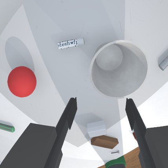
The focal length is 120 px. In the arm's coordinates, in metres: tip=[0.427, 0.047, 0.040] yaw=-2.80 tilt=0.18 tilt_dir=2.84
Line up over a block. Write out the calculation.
Block: pixel (96, 129)
Where the gripper would land: (93, 68)
Gap right in the image ≈ 0.008 m
Gap up in the image ≈ -0.168 m
Image right, in the arm's axes = (cos(yaw), sin(yaw)) = (cos(-2.80), sin(-2.80)) = (-0.942, -0.335)
Image up, in the arm's axes = (-sin(yaw), cos(yaw)) = (0.335, -0.942)
Move = gap right · image right + gap up · image up = 0.008 · (-0.942, -0.335) + (-0.168) · (0.335, -0.942) = (-0.064, 0.156) m
Target = tip + move = (0.427, 0.047) + (-0.064, 0.156) = (0.363, 0.203) m
Distance to move = √((-0.064)² + 0.156²) = 0.169 m
Lined up to begin with (within 0.02 m)? 0.169 ≥ 0.02, so no
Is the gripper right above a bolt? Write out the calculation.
Bolt: pixel (115, 152)
Where the gripper would land: (93, 68)
Gap right in the image ≈ 0.079 m
Gap up in the image ≈ -0.340 m
Image right, in the arm's axes = (cos(yaw), sin(yaw)) = (cos(-2.80), sin(-2.80)) = (-0.942, -0.335)
Image up, in the arm's axes = (-sin(yaw), cos(yaw)) = (0.335, -0.942)
Move = gap right · image right + gap up · image up = 0.079 · (-0.942, -0.335) + (-0.340) · (0.335, -0.942) = (-0.188, 0.294) m
Target = tip + move = (0.427, 0.047) + (-0.188, 0.294) = (0.239, 0.341) m
Distance to move = √((-0.188)² + 0.294²) = 0.349 m
Lined up (within 0.02 m)? 0.349 ≥ 0.02, so no
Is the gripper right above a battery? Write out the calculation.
Battery: pixel (71, 43)
Where the gripper would land: (93, 68)
Gap right in the image ≈ -0.038 m
Gap up in the image ≈ 0.035 m
Image right, in the arm's axes = (cos(yaw), sin(yaw)) = (cos(-2.80), sin(-2.80)) = (-0.942, -0.335)
Image up, in the arm's axes = (-sin(yaw), cos(yaw)) = (0.335, -0.942)
Move = gap right · image right + gap up · image up = -0.038 · (-0.942, -0.335) + 0.035 · (0.335, -0.942) = (0.048, -0.020) m
Target = tip + move = (0.427, 0.047) + (0.048, -0.020) = (0.475, 0.027) m
Distance to move = √(0.048² + (-0.020)²) = 0.052 m
Lined up (within 0.02 m)? 0.052 ≥ 0.02, so no
